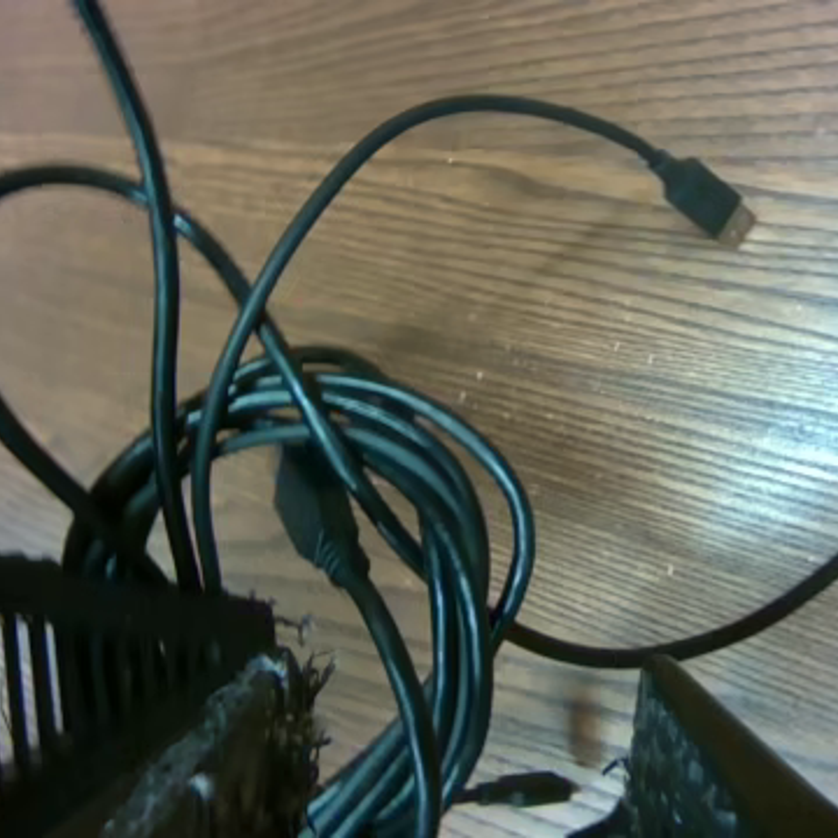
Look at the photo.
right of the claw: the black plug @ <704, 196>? Yes
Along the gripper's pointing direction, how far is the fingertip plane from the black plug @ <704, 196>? 18.5 centimetres
